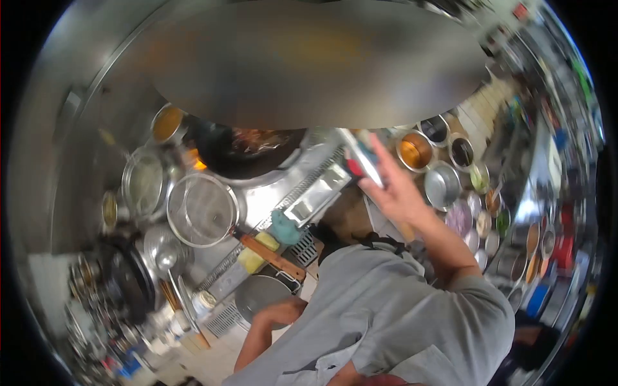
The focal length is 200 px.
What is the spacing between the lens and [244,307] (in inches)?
33.59

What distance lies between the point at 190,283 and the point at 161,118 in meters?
0.777

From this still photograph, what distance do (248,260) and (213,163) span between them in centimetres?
37.0

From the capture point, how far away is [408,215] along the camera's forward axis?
1.000ft

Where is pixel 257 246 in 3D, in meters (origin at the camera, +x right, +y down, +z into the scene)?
(-0.173, 0.182, 0.634)

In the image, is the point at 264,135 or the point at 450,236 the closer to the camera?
the point at 450,236

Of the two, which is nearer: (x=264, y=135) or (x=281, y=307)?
(x=281, y=307)

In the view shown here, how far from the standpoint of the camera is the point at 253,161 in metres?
0.578

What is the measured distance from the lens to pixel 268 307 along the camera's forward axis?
0.405 meters

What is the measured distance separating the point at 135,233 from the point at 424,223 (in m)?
1.192

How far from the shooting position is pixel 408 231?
14.09 inches

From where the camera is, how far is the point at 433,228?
30.7 cm

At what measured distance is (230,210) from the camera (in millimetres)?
681

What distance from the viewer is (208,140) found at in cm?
65.1

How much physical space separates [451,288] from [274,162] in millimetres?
562

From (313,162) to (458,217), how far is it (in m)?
0.663

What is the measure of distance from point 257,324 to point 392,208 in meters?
0.394

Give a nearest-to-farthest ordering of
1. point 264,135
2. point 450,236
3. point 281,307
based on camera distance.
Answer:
point 450,236 → point 281,307 → point 264,135

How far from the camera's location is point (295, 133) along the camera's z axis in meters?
0.647

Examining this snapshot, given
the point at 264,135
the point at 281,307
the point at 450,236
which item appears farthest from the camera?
the point at 264,135

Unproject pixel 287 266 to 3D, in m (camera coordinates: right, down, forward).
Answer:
(-0.069, 0.234, 0.599)

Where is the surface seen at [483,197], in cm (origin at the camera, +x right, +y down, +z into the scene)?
(76.1, 1.9, 61.5)
